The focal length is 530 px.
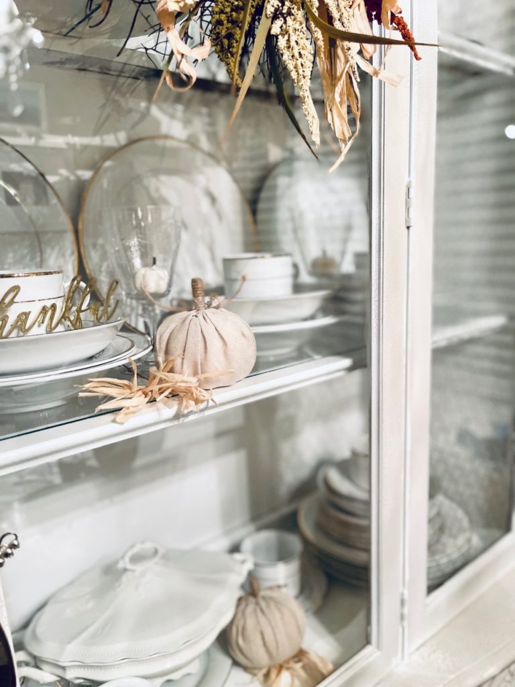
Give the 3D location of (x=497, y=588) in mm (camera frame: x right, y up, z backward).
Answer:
(462, -469, -1009)

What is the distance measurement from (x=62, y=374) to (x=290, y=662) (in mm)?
600

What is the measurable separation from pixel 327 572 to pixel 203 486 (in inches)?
11.4

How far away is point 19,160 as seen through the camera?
729mm

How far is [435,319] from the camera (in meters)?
0.89

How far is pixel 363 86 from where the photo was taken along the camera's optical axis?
0.69 meters

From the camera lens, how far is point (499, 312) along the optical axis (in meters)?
1.04

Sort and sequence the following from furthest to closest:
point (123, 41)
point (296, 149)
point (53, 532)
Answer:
point (296, 149), point (53, 532), point (123, 41)

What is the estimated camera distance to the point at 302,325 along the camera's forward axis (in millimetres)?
809

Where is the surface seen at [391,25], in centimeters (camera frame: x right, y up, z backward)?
(16, 37, -62)

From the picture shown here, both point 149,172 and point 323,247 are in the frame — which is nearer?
point 149,172

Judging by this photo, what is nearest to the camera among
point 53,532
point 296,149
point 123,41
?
point 123,41

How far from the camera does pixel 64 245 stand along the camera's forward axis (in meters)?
0.77

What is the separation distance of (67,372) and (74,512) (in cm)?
44

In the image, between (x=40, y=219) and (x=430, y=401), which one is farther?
(x=430, y=401)

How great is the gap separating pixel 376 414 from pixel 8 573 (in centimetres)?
61

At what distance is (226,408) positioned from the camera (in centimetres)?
64

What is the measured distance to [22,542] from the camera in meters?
0.82

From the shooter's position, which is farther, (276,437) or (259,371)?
(276,437)

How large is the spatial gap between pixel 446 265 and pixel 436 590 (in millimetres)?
569

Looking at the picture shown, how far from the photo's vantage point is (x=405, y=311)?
2.45 feet

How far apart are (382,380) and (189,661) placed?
1.57ft

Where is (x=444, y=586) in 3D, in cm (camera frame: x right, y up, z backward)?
(33, -43, -93)
